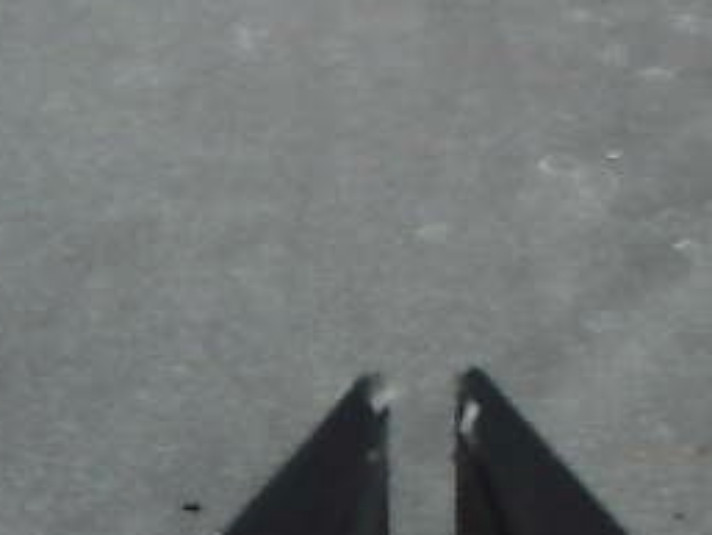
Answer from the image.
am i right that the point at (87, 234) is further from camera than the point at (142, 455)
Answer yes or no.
Yes
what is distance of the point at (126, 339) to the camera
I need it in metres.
Roughly 0.304 m
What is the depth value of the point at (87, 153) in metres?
Roughly 0.361 m
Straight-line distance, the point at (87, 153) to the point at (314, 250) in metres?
Roughly 0.077 m
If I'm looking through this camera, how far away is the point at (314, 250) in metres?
Roughly 0.330 m
